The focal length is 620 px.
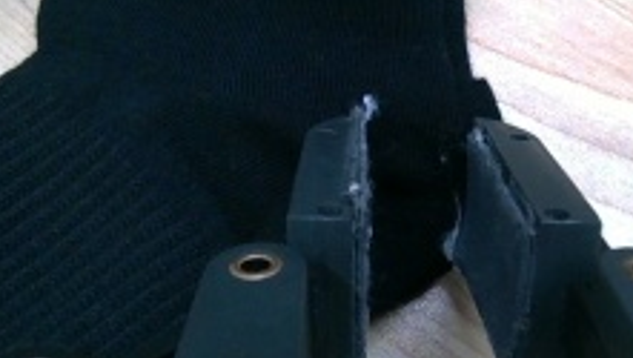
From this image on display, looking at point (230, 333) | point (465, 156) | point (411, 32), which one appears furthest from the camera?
point (411, 32)

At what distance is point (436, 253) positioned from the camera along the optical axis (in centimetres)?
9.4

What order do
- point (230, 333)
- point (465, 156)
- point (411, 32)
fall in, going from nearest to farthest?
point (230, 333) < point (465, 156) < point (411, 32)

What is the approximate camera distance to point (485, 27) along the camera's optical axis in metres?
0.13

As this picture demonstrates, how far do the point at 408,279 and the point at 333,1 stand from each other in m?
0.06

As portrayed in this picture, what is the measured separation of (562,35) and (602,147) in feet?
0.09

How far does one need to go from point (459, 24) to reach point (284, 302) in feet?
0.26

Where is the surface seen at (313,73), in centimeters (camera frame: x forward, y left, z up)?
(11.2, 0.0, 1.9)

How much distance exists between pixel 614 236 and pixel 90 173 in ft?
0.29

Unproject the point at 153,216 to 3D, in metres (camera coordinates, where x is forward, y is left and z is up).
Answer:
(0.100, 0.025, -0.006)

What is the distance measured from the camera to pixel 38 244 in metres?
0.10

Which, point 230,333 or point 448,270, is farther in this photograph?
point 448,270

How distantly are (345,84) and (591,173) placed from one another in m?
0.05

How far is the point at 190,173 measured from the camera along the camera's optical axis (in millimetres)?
103

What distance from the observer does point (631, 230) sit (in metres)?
0.11

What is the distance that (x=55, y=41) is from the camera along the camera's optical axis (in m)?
0.12

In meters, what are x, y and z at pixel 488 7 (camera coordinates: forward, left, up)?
(0.134, -0.038, 0.038)

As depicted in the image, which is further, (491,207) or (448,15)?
(448,15)

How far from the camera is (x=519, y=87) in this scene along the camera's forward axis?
123mm

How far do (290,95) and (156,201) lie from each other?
0.03 meters

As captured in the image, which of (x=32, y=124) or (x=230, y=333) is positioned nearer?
(x=230, y=333)

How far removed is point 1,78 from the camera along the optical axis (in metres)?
0.12

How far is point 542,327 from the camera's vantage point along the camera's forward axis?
0.07 meters
